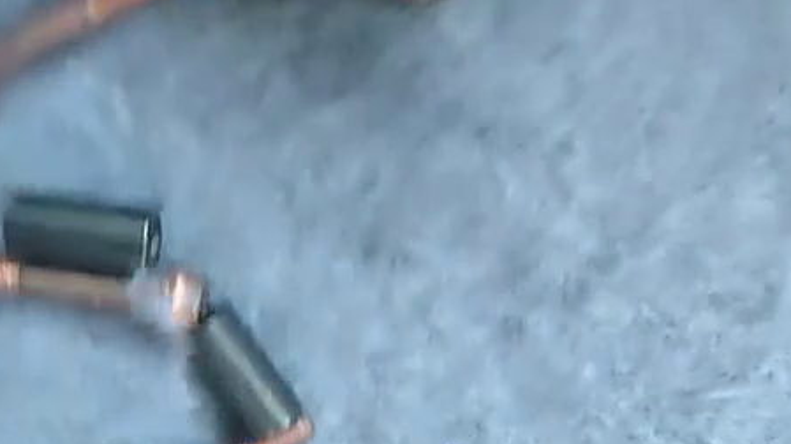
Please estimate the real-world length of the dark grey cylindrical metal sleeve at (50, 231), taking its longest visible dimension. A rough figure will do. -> 36 mm
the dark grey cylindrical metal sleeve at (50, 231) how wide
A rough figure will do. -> 17 mm
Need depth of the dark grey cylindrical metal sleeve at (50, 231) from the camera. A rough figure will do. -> 185 mm
